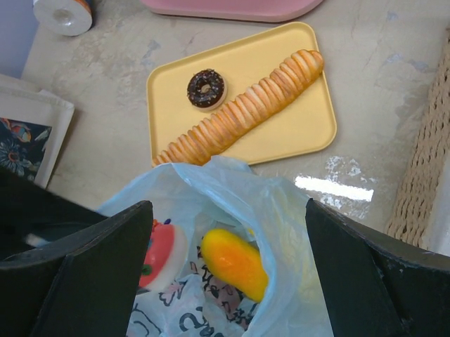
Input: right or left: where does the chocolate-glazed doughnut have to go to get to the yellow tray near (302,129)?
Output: Right.
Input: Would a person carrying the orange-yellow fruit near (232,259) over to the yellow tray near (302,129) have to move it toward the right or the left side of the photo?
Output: Right.
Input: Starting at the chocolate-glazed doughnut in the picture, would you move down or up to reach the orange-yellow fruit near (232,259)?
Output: Down.
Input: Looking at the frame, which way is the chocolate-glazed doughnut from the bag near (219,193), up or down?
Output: Up.
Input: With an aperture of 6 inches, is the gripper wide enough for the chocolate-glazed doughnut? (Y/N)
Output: Y.
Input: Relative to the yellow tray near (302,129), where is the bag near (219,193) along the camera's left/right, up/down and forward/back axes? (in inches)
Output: Left by 4.7 inches; down by 3.3 inches; back by 6.5 inches.
